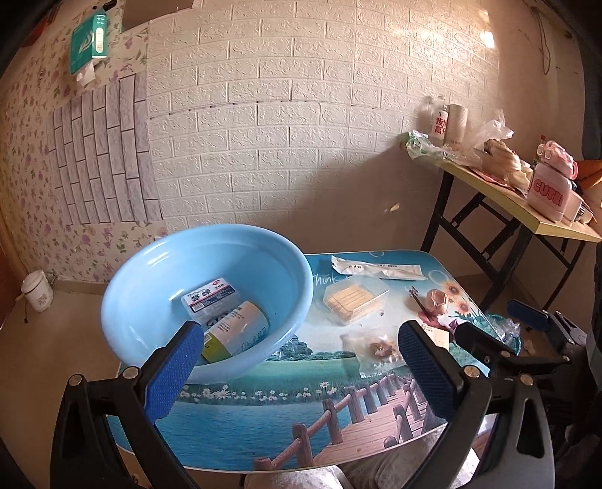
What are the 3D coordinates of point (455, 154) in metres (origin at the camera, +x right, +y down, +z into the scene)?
(0.398, -0.237, 0.472)

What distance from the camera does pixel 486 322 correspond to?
29.6cm

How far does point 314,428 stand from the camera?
182 mm

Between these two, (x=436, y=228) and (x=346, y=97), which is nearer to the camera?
(x=346, y=97)

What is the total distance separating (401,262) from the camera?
446 mm

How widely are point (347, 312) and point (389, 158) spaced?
0.651m

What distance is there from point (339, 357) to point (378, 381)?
0.058 m

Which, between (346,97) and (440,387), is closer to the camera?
(440,387)

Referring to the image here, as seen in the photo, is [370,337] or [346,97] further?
[346,97]

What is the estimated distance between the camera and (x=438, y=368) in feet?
0.215

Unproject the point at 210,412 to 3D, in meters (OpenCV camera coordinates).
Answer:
(-0.098, 0.180, 0.188)

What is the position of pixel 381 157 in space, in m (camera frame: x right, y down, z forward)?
(0.286, -0.313, 0.750)

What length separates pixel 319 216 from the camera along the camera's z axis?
0.861 m

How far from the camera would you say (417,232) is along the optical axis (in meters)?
0.940

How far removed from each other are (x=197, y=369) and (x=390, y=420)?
0.204 m

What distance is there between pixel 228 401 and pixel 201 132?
74.1 centimetres

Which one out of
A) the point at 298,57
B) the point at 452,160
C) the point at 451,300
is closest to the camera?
the point at 451,300

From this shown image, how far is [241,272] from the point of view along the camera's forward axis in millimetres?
346

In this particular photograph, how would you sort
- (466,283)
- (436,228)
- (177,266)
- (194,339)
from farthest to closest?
(466,283) → (436,228) → (177,266) → (194,339)

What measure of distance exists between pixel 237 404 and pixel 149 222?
851 millimetres

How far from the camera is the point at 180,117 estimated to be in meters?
0.606

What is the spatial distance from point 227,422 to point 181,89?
839 millimetres

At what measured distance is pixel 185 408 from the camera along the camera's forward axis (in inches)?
7.33
